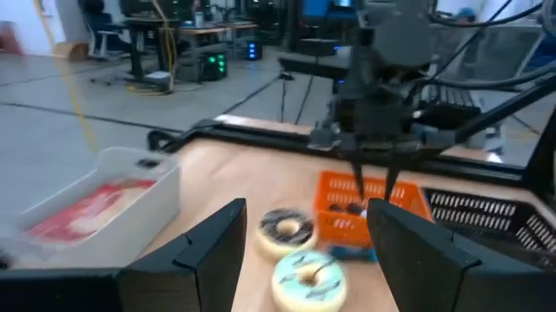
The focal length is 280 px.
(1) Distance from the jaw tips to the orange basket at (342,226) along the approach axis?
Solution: 22.3 cm
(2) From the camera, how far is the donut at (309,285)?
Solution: 30.7 cm
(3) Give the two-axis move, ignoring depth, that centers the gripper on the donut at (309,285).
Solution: 2.1 cm to the right; 18.0 cm down
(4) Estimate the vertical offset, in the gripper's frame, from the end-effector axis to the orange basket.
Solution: 15.6 cm down
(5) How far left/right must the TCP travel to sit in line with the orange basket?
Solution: 7.2 cm to the right
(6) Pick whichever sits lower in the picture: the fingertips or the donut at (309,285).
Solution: the donut at (309,285)
